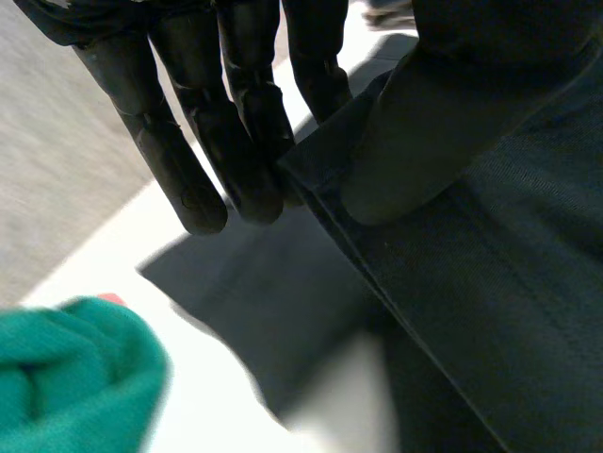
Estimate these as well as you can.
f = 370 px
- Which of point (16, 293) or point (118, 356) is the shorter distance from the camera?
= point (118, 356)
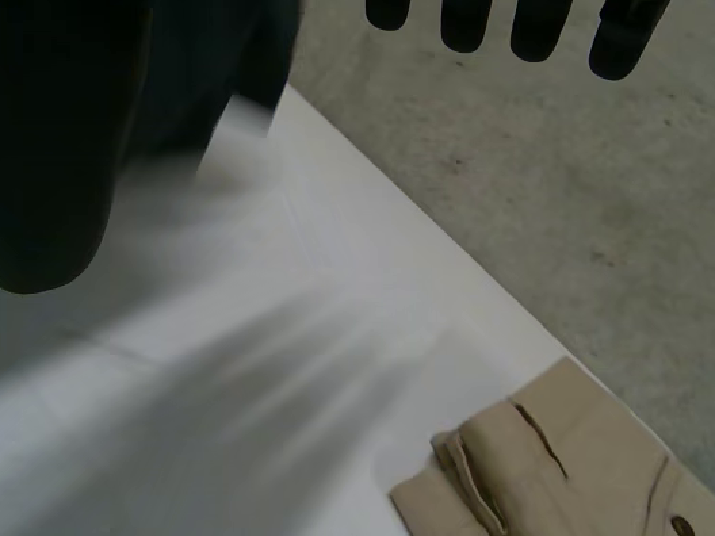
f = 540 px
- Which of point (469, 57) or point (165, 240) is the shorter distance from the camera?
= point (165, 240)
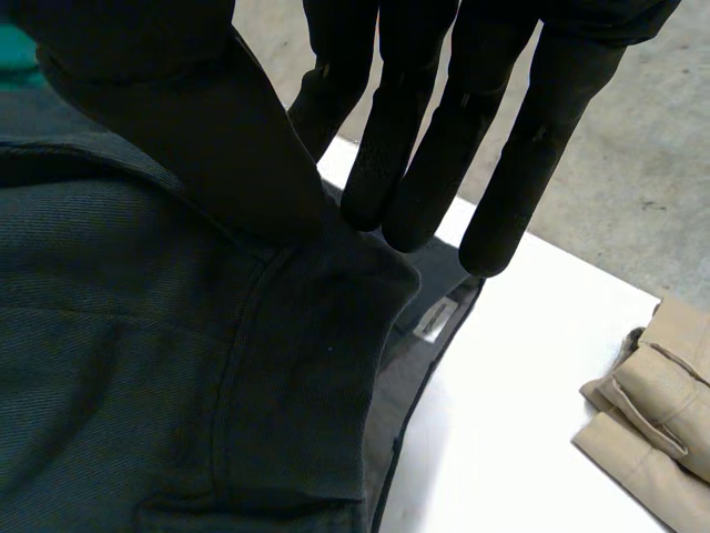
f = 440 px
- Which of point (484, 331) or point (690, 485) is the shorter distance from the camera?
= point (690, 485)
